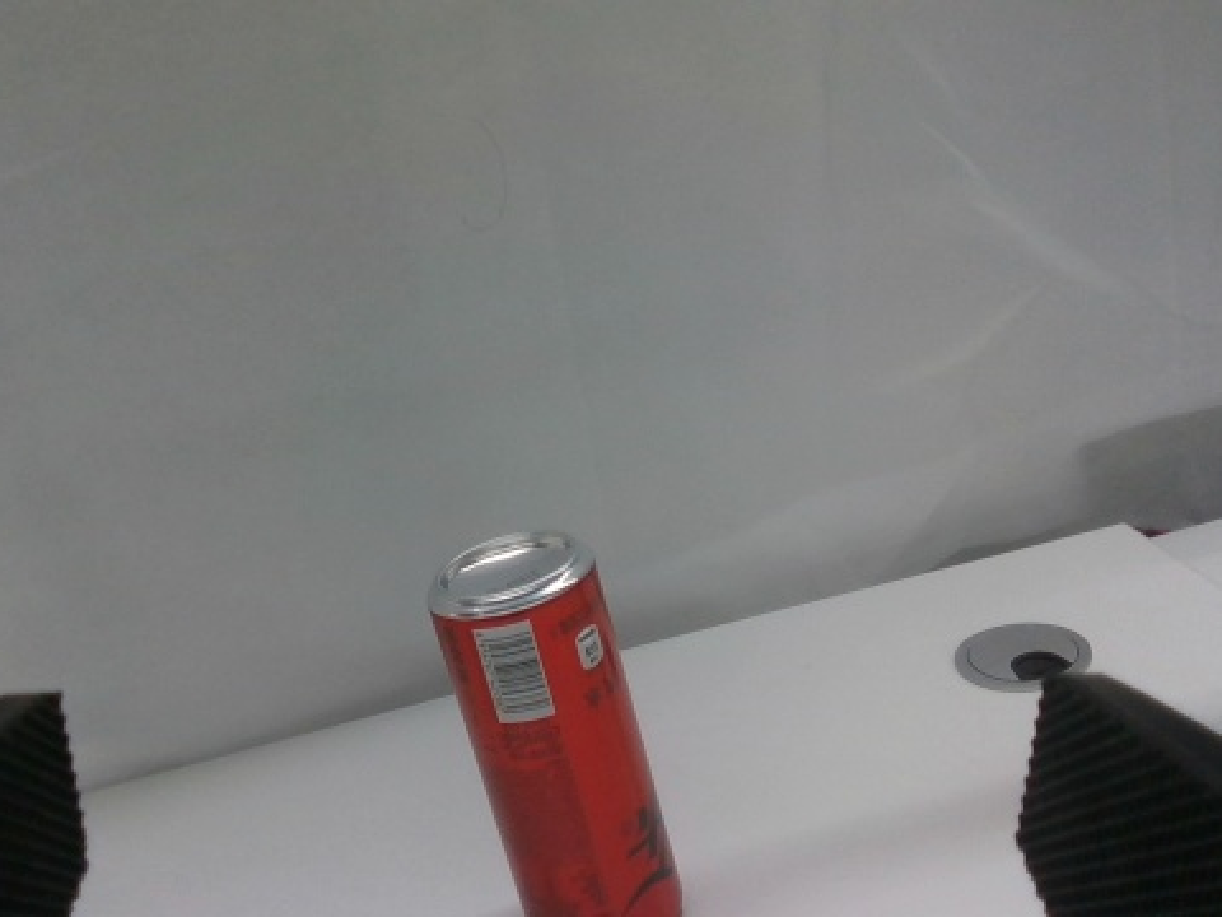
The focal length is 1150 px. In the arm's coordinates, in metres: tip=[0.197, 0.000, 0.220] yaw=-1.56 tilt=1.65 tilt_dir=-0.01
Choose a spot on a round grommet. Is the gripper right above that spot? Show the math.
Round grommet: at (1027, 655)
Where the gripper would land: below the image
Offset right in the image ≈ 0.171 m
Offset up in the image ≈ 0.353 m
Image right, in the arm's axes = (cos(yaw), sin(yaw)) = (cos(-1.56), sin(-1.56)) = (0.011, -1.000)
Image up, in the arm's axes = (-sin(yaw), cos(yaw)) = (1.000, 0.011)
Move = offset right * image right + offset up * image up = 0.171 * (0.011, -1.000) + 0.353 * (1.000, 0.011) = (0.355, -0.167) m
Target = tip + move = (0.197, 0.000) + (0.355, -0.167) = (0.552, -0.167) m
Length of the move = sqrt(0.355^2 + (-0.167)^2) = 0.392 m
Lined up (within 0.02 m)? 0.392 >= 0.02, so no
